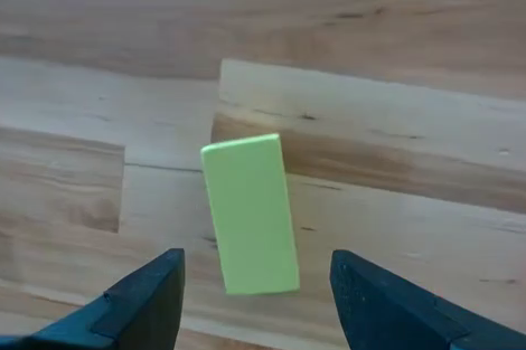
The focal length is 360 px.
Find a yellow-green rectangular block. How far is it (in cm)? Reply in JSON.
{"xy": [251, 215], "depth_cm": 14.2}
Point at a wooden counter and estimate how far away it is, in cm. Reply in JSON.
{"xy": [407, 133], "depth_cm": 15.2}
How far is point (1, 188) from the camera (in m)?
0.188
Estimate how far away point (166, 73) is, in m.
0.161
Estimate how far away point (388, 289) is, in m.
0.079
